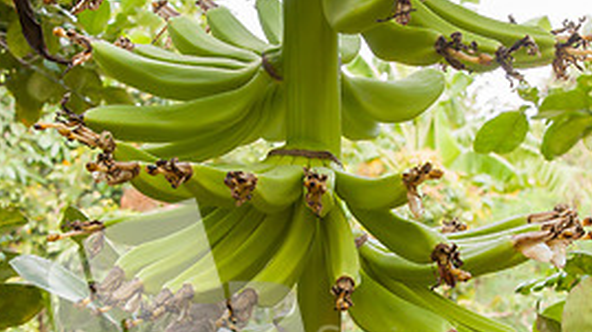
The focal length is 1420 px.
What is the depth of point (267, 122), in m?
0.985
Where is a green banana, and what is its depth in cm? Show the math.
Location: (179, 115)
Endpoints: (93, 128), (262, 95)
Size in the image = √((262 - 93)² + (128 - 95)²) = 172 px
Real size ≈ 11.3 cm
Distance = focal length × real size / size in the image = 1420 × 11.3 / 172 = 93.3 cm
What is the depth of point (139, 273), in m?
0.867
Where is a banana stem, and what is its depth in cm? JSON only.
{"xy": [313, 122], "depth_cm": 92.3}
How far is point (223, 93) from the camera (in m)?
0.965
